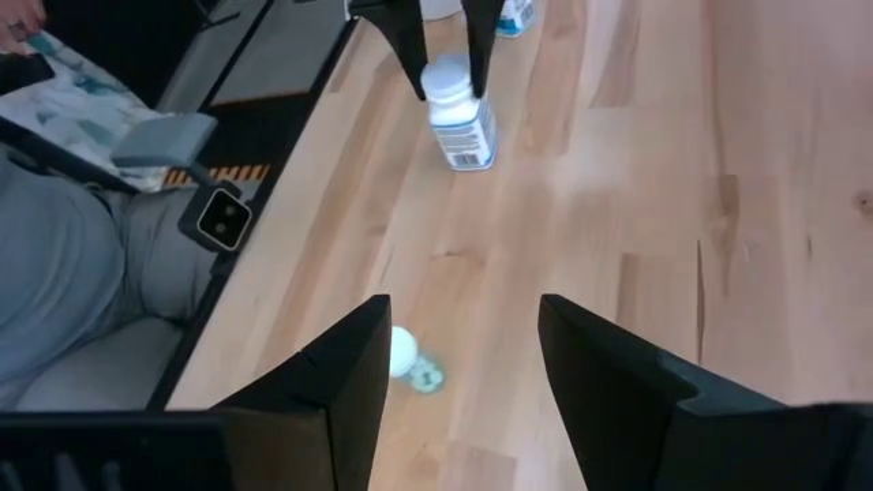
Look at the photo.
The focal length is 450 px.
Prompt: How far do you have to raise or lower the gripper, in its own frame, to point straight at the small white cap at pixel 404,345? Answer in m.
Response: down by 0.080 metres

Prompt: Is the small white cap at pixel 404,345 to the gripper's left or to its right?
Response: left

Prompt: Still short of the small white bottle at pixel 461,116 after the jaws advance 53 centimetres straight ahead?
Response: nope

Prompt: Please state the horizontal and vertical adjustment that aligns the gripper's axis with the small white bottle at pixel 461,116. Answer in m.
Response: right by 0.010 metres, up by 0.029 metres

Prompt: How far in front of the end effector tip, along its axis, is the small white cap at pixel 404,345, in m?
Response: 0.109 metres

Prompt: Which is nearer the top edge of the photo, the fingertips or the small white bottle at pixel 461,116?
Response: the small white bottle at pixel 461,116

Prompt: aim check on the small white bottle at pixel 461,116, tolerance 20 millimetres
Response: nope

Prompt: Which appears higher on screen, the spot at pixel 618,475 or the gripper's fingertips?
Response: the gripper's fingertips

